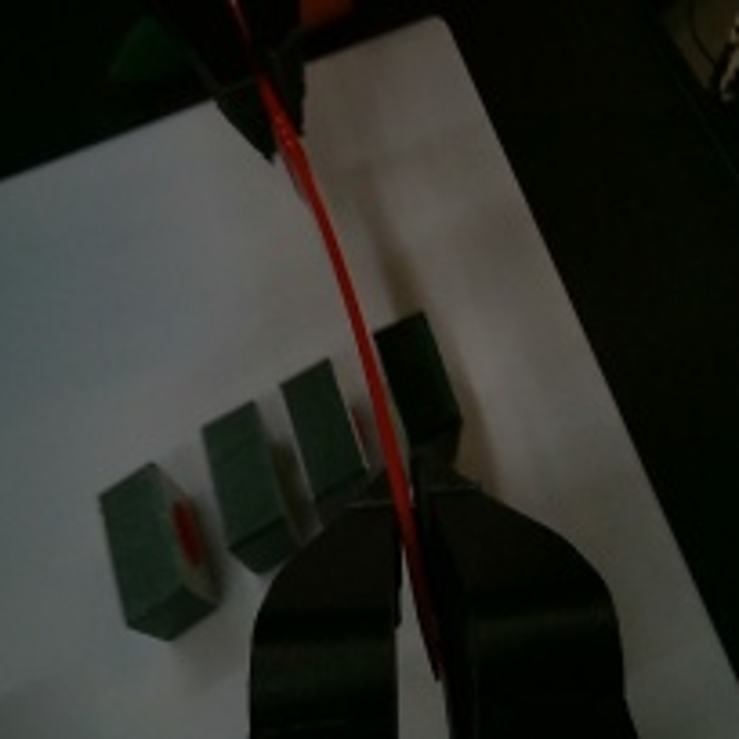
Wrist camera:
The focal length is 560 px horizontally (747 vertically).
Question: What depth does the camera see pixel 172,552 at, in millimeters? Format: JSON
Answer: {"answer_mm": 164}

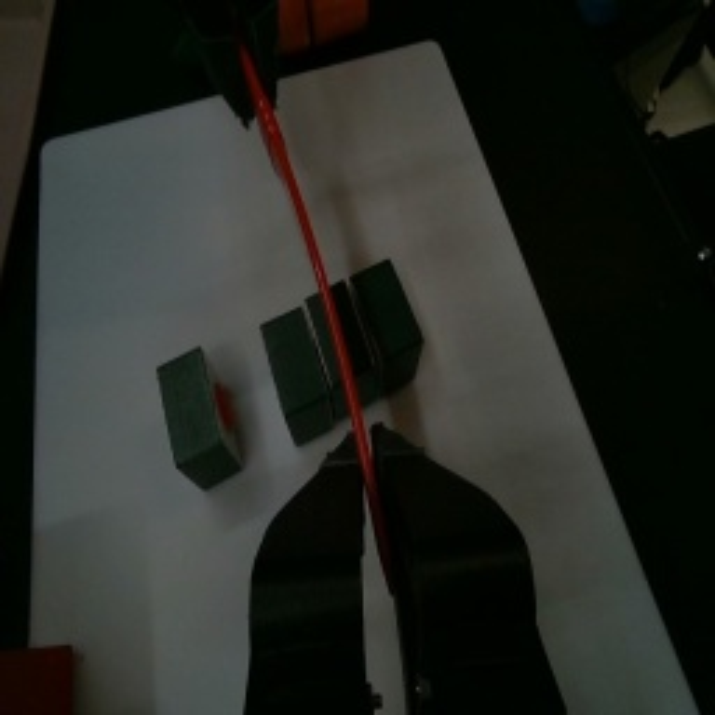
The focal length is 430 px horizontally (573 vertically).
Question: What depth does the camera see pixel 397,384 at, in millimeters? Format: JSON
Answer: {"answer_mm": 189}

